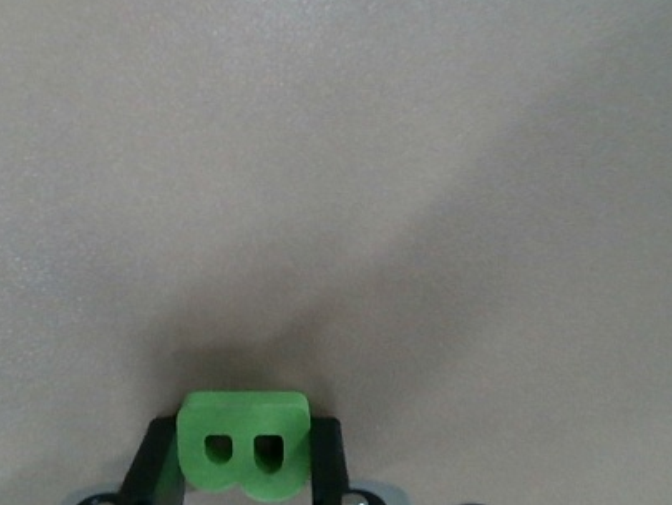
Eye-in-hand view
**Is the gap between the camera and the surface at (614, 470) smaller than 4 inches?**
no

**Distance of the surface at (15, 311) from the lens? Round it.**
6 inches

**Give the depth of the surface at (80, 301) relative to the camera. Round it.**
6 inches

